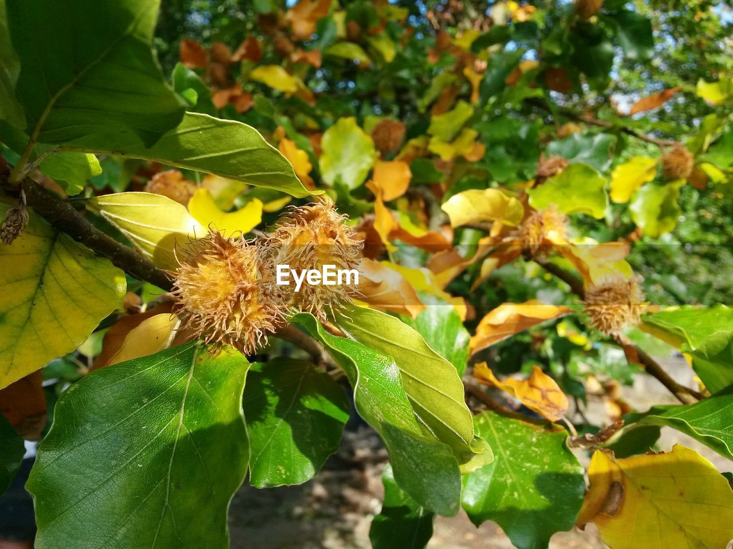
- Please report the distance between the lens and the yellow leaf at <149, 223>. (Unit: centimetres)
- 18.3 cm
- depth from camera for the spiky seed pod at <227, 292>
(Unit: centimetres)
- 16.8 cm
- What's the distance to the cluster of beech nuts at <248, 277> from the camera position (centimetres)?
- 17.2 cm
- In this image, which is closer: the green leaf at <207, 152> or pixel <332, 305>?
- The green leaf at <207, 152>
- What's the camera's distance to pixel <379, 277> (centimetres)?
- 20.0 cm
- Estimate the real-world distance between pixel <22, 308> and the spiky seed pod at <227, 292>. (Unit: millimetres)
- 52 mm
